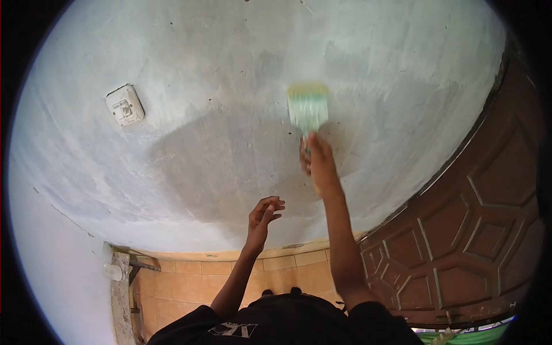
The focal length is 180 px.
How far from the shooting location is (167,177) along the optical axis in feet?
1.348

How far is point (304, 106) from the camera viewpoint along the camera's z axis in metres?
0.288

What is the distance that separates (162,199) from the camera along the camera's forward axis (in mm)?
493

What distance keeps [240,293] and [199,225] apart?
395 millimetres

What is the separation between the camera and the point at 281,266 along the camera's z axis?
1454 millimetres

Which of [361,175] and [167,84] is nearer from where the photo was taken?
[167,84]

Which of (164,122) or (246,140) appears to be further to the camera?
(246,140)

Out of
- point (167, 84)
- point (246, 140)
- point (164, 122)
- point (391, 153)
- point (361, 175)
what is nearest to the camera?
point (167, 84)

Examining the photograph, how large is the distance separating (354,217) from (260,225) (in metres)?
0.667

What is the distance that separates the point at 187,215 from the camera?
607 millimetres

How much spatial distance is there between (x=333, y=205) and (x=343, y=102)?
0.674 ft

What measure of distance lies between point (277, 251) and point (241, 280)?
964 millimetres

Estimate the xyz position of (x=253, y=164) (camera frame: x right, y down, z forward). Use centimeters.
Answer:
(-6.5, -3.5, 43.7)

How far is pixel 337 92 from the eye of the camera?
0.287m

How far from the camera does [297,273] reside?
1.430 metres

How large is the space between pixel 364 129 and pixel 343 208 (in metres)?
0.196

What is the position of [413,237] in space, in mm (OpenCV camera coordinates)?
(770, 339, 770)

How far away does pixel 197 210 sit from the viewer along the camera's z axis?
23.00 inches

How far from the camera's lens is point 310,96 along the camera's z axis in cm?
27.8

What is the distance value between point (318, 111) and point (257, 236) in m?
0.305

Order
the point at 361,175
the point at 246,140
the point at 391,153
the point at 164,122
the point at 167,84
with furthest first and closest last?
the point at 361,175
the point at 391,153
the point at 246,140
the point at 164,122
the point at 167,84

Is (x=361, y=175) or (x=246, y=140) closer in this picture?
(x=246, y=140)

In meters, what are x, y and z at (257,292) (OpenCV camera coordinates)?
(-0.196, 0.991, 1.314)
